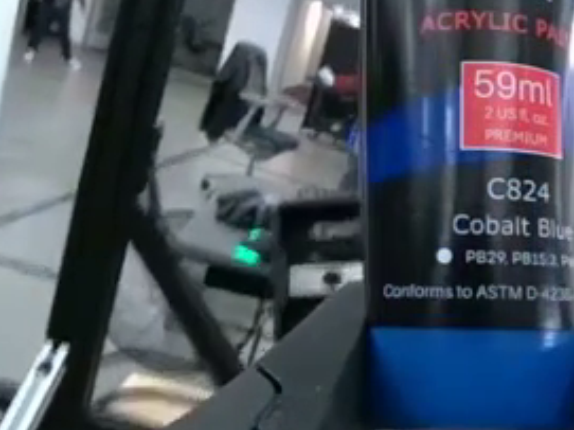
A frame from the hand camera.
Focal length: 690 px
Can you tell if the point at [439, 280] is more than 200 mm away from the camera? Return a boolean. false
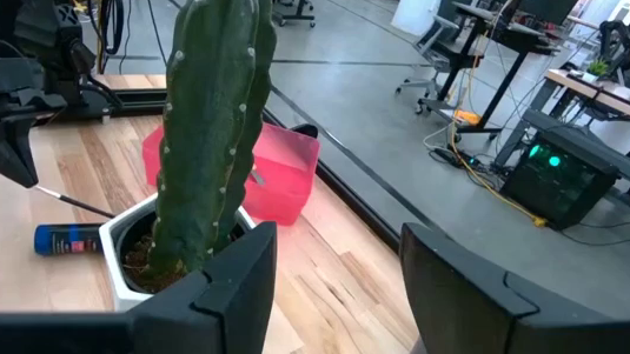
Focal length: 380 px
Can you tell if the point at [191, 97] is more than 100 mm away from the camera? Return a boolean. true
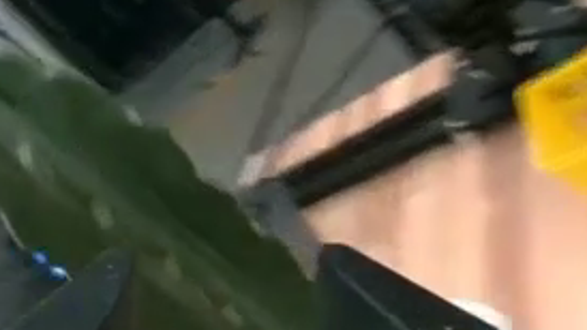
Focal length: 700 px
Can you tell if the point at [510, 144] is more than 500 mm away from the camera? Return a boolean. true
